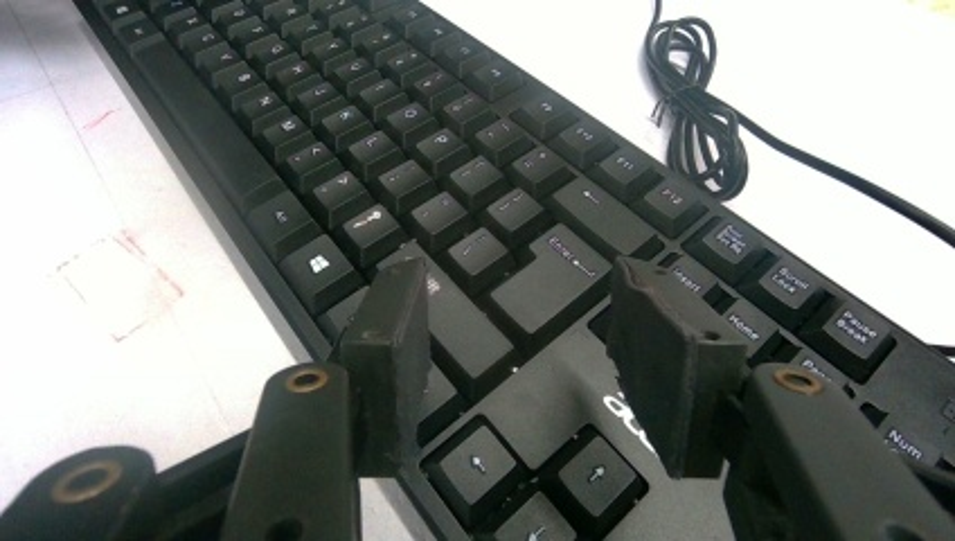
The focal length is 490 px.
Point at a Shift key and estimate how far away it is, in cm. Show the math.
Position in the image: (555, 287)
Endpoints: (524, 266), (575, 317)
Size in pixels = √((575 − 524)² + (317 − 266)²) = 72 px
Physical size ≈ 2.0 cm
Depth = focal length × physical size ÷ size in pixels = 490 × 2.0 ÷ 72 = 13.6 cm
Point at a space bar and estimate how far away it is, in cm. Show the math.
Position in the image: (244, 174)
Endpoints: (186, 136), (222, 109)
Size in pixels = √((222 − 186)² + (136 − 109)²) = 45 px
Physical size ≈ 1.6 cm
Depth = focal length × physical size ÷ size in pixels = 490 × 1.6 ÷ 45 = 17.4 cm
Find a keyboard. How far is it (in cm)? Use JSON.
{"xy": [377, 147], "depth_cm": 16.9}
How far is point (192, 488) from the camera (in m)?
0.061
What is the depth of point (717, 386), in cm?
7.1
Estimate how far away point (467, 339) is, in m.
0.129
